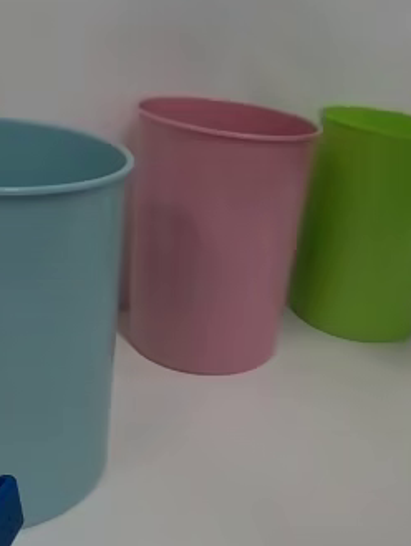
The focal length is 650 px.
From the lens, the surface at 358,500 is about 427 millimeters away.
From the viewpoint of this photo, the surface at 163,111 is 578 millimeters away.
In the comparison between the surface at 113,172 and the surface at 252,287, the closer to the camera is the surface at 113,172.
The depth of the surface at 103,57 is 553 millimeters.
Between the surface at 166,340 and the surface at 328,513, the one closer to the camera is the surface at 328,513.
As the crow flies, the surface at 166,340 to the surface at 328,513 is 201 millimeters.
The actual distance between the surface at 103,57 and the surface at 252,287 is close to 226 millimeters.
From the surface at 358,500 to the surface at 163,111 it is 359 millimeters.
